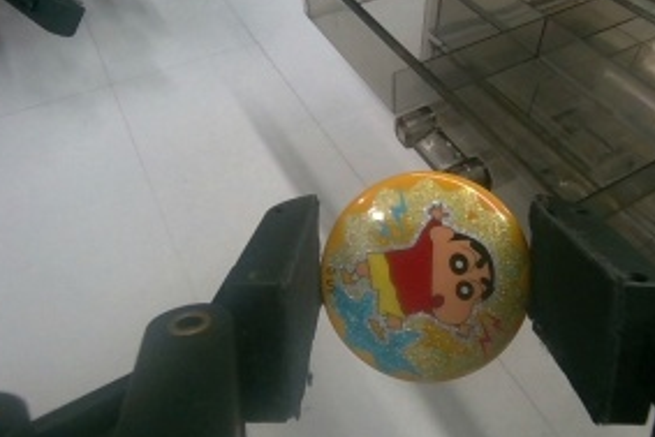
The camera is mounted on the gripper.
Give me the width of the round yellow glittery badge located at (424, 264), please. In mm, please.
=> Approximately 37 mm
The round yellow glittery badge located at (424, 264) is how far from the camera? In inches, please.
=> Approximately 3.4 in
